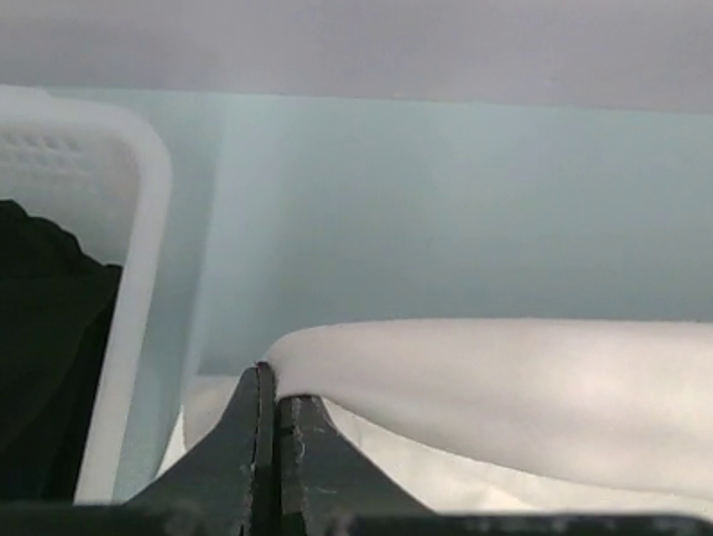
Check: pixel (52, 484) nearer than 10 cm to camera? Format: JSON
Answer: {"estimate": false}
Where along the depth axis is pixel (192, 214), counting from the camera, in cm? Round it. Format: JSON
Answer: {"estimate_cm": 37}
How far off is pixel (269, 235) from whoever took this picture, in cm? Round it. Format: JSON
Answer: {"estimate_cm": 36}
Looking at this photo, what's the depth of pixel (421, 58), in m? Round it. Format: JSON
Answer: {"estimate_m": 0.35}
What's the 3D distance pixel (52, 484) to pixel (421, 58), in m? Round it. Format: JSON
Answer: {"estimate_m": 0.25}
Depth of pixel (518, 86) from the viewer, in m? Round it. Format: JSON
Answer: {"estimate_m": 0.36}
